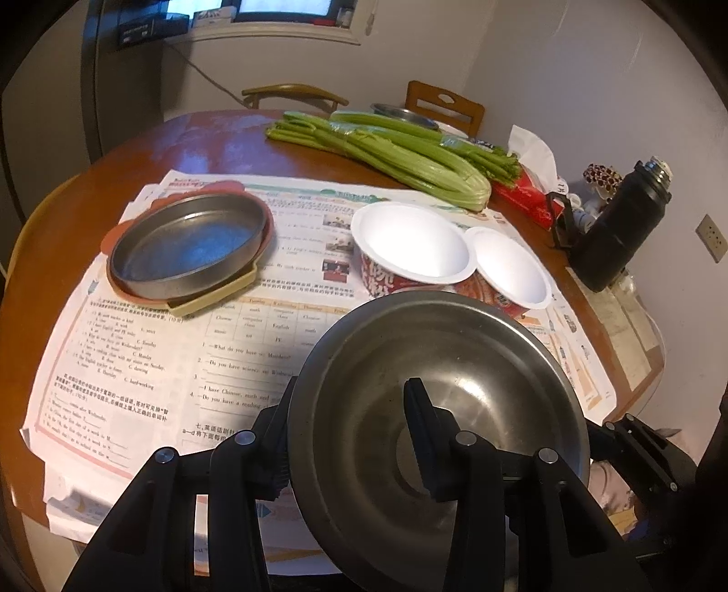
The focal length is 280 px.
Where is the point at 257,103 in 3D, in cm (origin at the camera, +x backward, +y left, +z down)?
(-98.8, 48.0, -97.6)

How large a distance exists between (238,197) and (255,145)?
0.25m

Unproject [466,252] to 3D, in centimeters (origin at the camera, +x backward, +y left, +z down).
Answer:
(-22.5, -9.1, -5.0)

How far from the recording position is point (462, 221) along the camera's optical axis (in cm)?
37.3

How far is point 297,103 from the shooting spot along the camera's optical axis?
104.3cm

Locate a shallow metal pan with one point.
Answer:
[191,244]

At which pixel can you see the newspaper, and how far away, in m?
(159,328), 0.174 m

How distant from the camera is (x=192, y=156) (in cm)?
34.0

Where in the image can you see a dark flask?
(624,228)

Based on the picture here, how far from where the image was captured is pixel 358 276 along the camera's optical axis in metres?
0.25

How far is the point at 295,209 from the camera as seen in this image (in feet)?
0.97

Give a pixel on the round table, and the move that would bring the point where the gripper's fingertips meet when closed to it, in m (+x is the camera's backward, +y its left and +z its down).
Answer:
(219, 141), offset (-0.257, 0.250, -0.336)

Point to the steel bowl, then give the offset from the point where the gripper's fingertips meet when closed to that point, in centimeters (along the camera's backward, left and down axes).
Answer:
(500, 372), offset (-1.1, -8.0, 0.0)

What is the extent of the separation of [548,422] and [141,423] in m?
0.25

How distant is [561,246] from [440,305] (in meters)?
0.47

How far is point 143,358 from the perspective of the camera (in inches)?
6.17

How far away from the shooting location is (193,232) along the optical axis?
8.69 inches

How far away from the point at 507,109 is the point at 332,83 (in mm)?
822

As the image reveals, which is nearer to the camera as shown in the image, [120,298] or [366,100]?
[120,298]

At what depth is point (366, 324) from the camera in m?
0.12

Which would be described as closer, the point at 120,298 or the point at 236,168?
the point at 120,298

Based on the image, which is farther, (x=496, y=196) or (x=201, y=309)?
(x=496, y=196)
